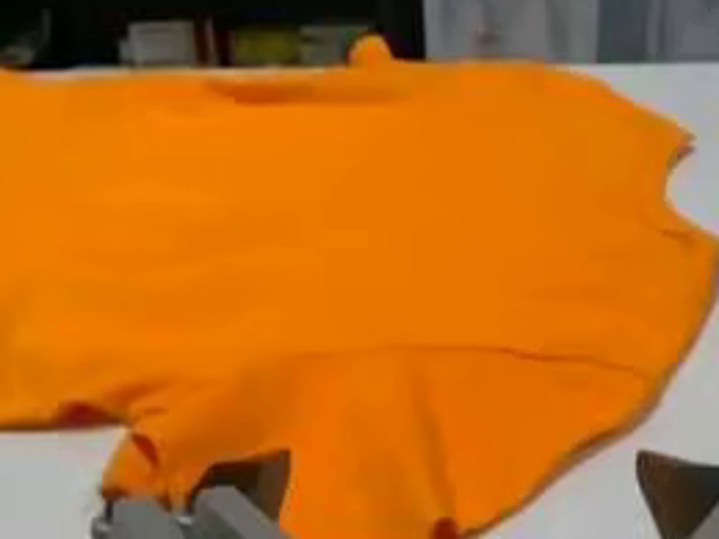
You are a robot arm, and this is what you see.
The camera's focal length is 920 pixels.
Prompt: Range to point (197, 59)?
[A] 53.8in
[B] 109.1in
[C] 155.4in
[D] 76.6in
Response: D

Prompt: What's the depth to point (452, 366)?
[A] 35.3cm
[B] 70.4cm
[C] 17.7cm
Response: A

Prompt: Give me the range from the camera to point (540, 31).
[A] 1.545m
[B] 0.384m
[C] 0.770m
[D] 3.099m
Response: A

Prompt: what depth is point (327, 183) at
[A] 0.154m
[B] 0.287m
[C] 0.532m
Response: C

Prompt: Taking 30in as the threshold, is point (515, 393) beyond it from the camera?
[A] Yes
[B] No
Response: B

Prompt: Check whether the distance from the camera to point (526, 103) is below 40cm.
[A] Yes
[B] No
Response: B

